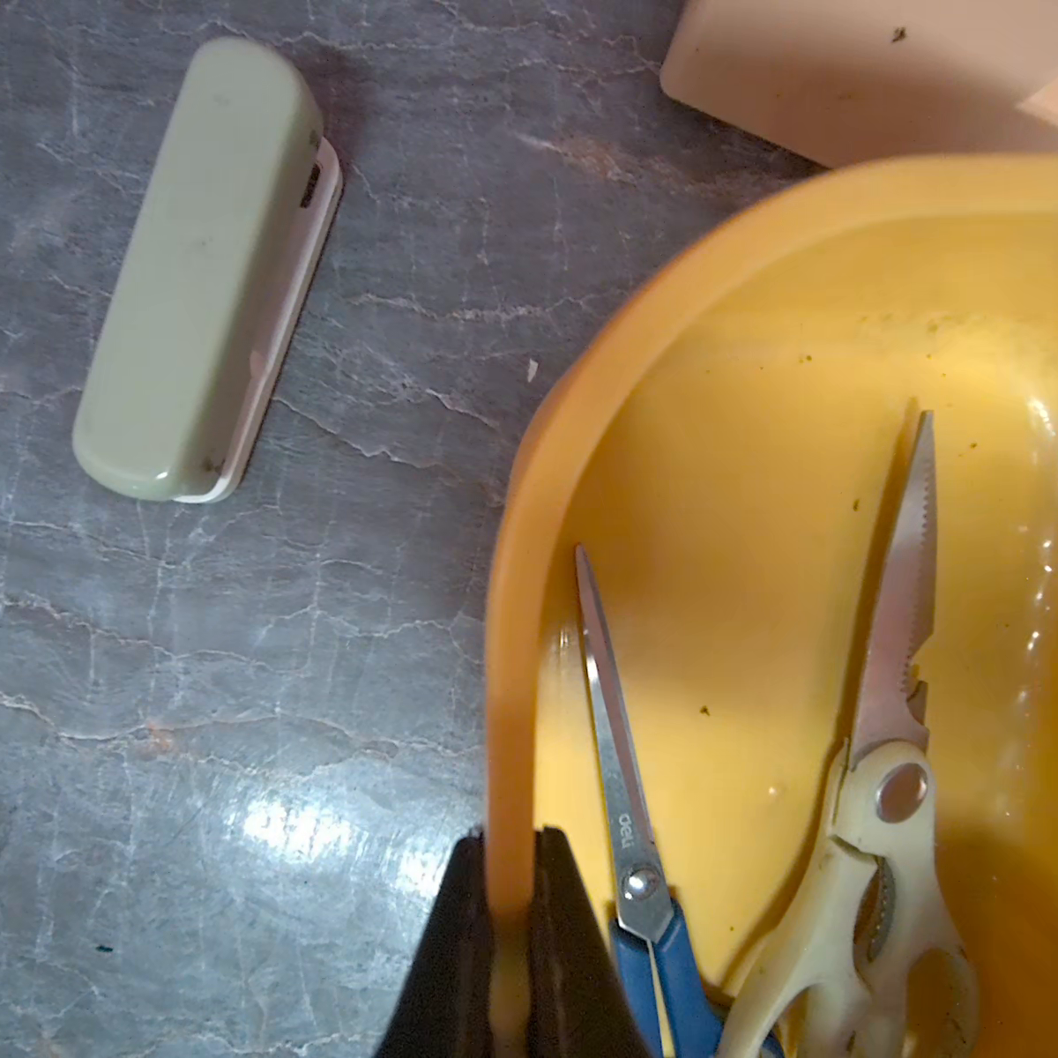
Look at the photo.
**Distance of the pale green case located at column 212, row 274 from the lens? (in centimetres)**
~13.9 cm.

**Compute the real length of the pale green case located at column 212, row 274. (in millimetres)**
~102 mm.

